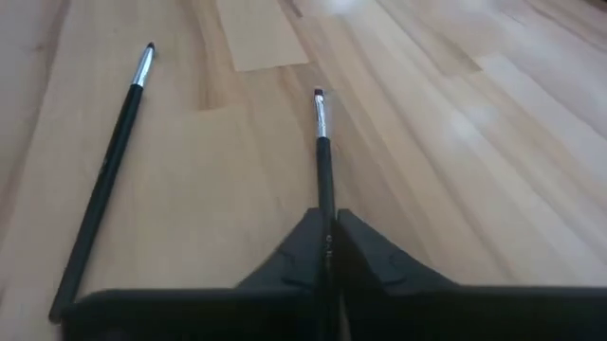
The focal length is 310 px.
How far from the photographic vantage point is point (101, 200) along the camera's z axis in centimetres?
7.7

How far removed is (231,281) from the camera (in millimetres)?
71

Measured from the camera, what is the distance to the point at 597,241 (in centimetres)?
8.2

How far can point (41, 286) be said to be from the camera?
0.068 m

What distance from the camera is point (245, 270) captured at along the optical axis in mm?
72

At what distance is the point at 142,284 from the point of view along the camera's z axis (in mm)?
69

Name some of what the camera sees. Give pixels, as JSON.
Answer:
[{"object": "slim brush", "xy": [322, 155]}]

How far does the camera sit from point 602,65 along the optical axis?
0.398ft

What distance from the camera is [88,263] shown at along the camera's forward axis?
72mm
